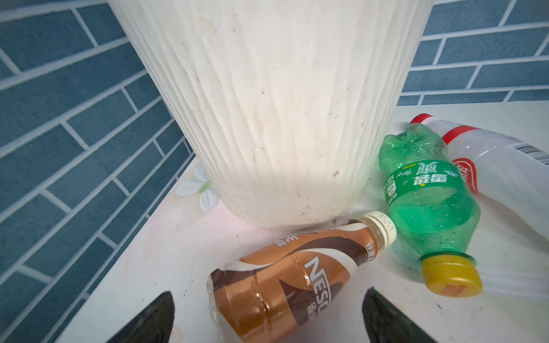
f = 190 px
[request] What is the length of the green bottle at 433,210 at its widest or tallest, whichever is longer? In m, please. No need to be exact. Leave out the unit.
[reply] 0.15
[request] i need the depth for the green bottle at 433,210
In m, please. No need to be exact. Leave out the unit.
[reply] 0.15
